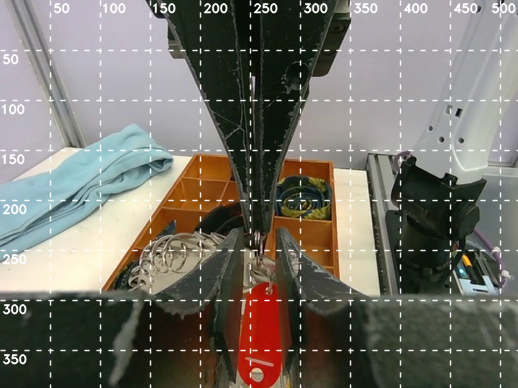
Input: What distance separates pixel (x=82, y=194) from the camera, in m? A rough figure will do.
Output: 0.53
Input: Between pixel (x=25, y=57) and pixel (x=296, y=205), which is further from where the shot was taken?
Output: pixel (x=25, y=57)
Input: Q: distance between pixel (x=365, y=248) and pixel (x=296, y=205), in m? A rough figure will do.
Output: 0.12
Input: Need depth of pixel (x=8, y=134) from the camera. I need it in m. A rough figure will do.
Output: 0.64
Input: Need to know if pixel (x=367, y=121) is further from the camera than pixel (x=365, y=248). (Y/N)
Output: Y
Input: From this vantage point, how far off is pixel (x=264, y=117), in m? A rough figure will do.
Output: 0.11
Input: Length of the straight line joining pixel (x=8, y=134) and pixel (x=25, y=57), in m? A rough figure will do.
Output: 0.17
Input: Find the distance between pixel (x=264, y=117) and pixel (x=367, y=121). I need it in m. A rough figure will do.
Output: 0.59
